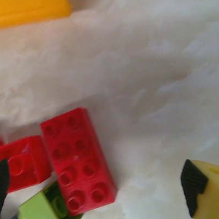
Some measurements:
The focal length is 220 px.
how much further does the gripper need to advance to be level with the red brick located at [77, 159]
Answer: 0.037m or so.
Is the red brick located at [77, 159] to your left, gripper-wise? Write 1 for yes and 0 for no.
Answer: 1
